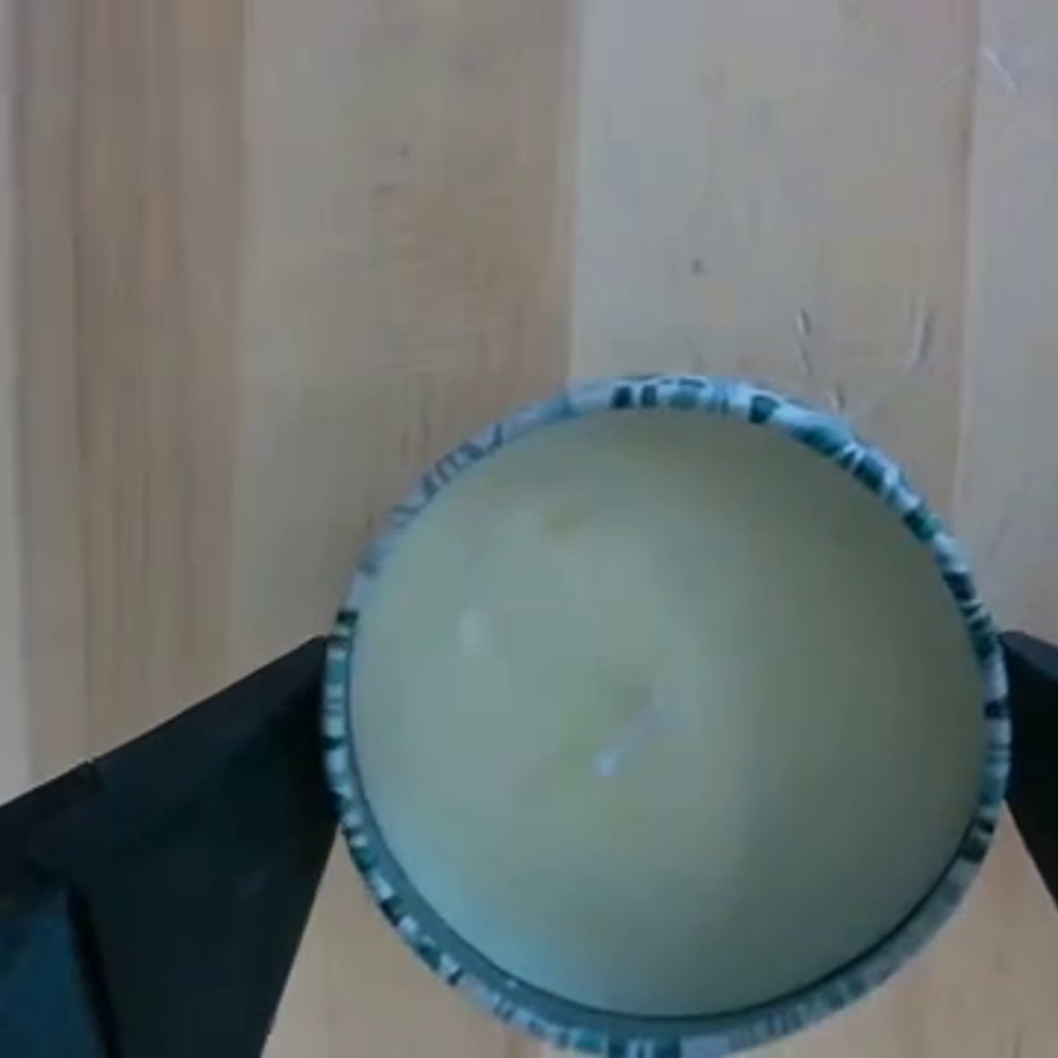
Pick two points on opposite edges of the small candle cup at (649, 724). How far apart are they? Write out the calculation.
Actual size: about 6.1 cm
Edge pixels: (357, 863), (968, 573)
Size in pixels = sqrt((968 - 357)^2 + (863 - 573)^2) = 676 px
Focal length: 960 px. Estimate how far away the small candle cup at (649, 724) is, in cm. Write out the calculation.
Depth = focal length * actual size / size in pixels = 960 * 6.1 / 676 = 8.7 cm
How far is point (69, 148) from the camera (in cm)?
11.9
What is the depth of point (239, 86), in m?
0.115
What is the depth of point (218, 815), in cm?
7.4
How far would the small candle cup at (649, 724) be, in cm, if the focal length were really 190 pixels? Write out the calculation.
Depth = focal length * actual size / size in pixels = 190 * 6.1 / 676 = 1.7 cm
